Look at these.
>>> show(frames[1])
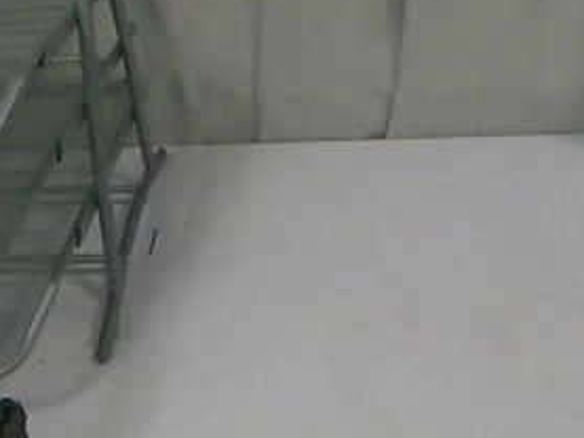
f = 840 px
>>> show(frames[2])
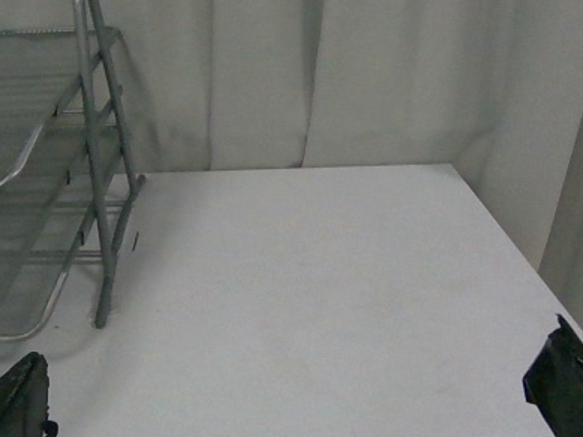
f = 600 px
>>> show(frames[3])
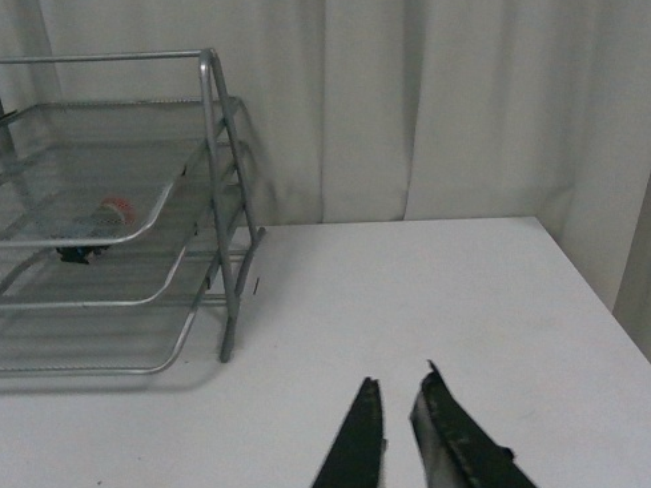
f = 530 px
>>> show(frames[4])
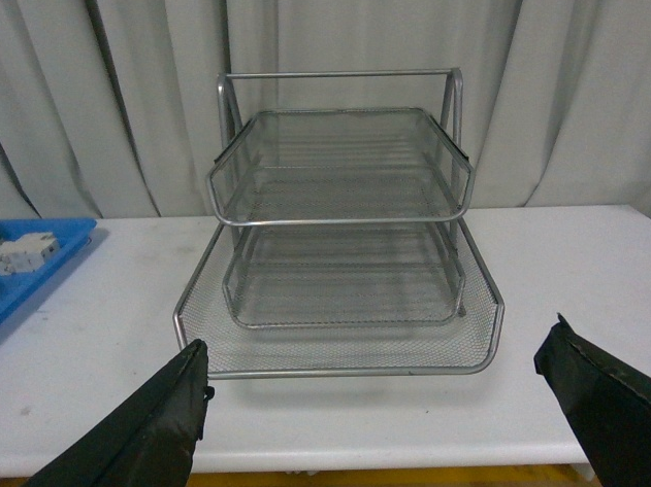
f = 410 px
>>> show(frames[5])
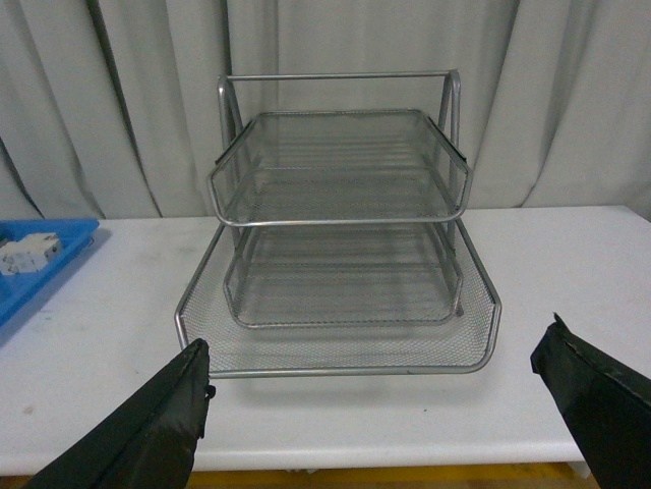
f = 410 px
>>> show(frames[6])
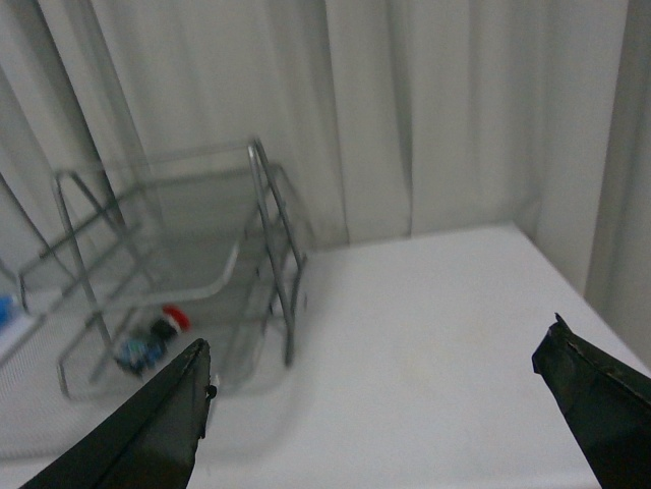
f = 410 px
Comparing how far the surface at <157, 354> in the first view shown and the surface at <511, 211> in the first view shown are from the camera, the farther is the surface at <511, 211> in the first view shown.
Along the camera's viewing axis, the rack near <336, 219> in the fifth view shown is 35 cm out.
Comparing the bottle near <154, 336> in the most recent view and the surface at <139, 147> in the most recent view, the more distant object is the surface at <139, 147> in the most recent view.
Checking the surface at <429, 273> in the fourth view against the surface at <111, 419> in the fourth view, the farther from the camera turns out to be the surface at <429, 273> in the fourth view.
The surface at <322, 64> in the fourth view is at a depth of 60 cm.
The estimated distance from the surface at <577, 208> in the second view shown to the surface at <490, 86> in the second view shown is 18 cm.
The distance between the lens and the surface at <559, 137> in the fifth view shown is 65 cm.
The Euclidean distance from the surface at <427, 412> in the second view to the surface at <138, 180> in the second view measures 42 cm.
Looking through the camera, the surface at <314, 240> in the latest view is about 74 cm away.
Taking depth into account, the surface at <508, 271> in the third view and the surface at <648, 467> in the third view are 28 cm apart.
